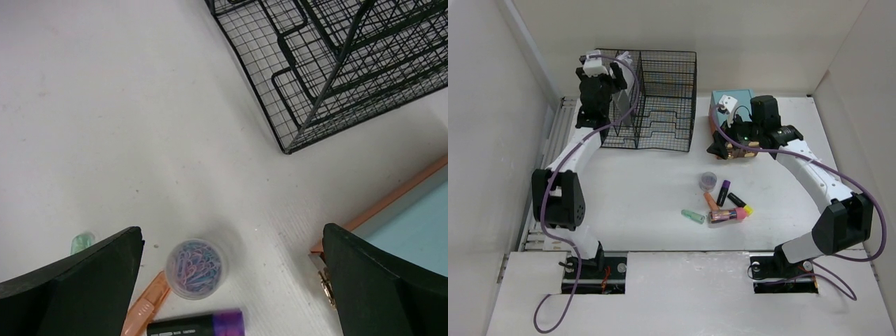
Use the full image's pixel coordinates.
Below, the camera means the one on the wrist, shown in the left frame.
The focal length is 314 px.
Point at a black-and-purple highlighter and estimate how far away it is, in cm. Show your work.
Pixel: (196, 329)
Edge pixels: (146, 335), (244, 321)
Size in pixels = sqrt((244 - 146)**2 + (335 - 321)**2) = 99 px
True size ~ 10.6 cm
Distance from the camera = focal length * true size / size in pixels = 314 * 10.6 / 99 = 33.6 cm
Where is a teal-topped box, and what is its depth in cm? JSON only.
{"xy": [439, 214], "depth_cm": 21.4}
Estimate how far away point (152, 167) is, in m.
0.380
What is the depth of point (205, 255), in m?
0.313
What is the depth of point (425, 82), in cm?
37.0
